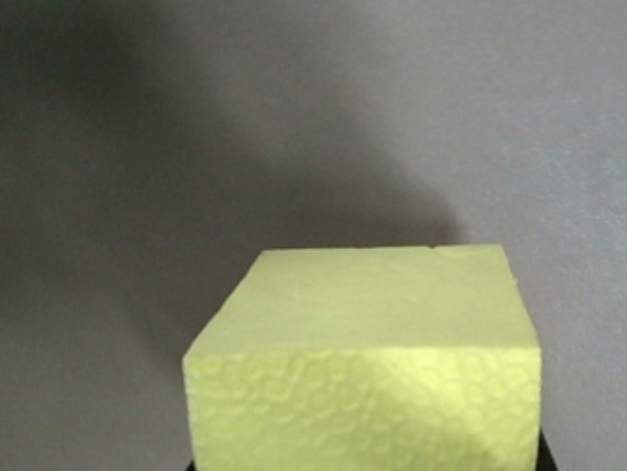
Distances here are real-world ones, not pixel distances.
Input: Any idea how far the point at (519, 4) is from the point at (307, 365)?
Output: 12.0 centimeters.
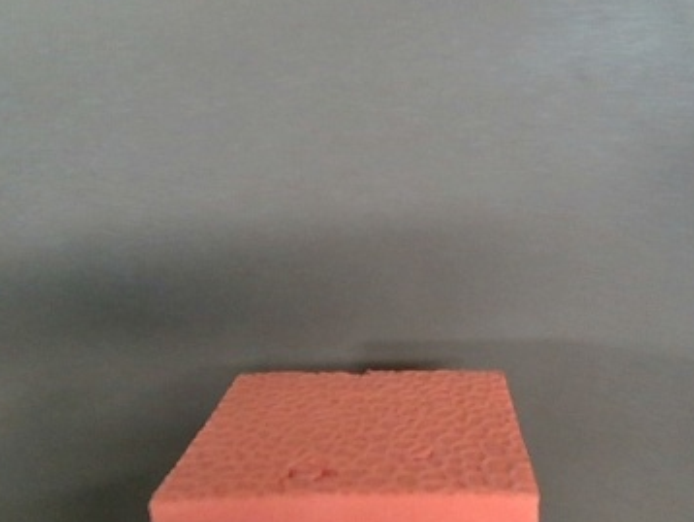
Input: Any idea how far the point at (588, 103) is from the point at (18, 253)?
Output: 16.1 centimeters.
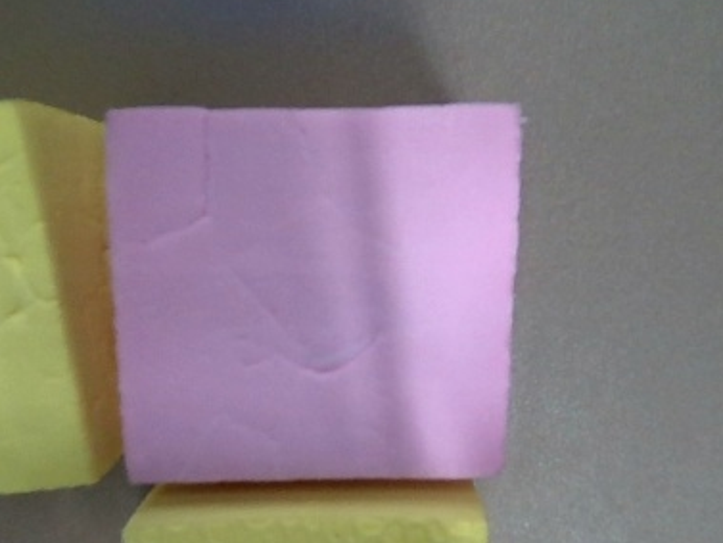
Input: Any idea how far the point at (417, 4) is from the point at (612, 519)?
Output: 13.1 centimeters.
